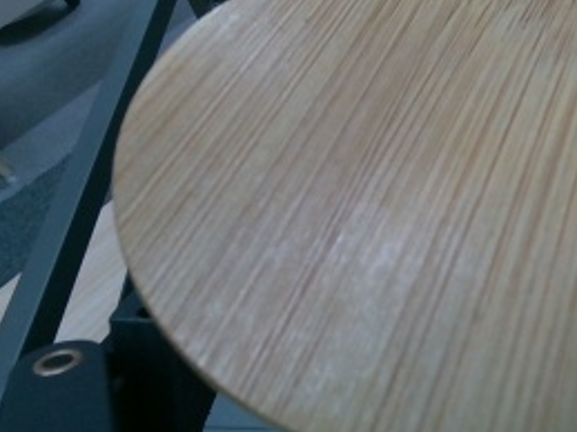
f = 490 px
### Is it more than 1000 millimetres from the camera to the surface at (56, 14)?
Yes.

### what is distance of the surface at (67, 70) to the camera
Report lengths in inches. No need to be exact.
Around 63 inches.

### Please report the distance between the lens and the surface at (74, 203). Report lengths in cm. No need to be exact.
Around 18 centimetres.

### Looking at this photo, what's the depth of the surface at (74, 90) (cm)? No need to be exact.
Around 154 centimetres.

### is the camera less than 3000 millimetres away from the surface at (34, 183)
Yes.

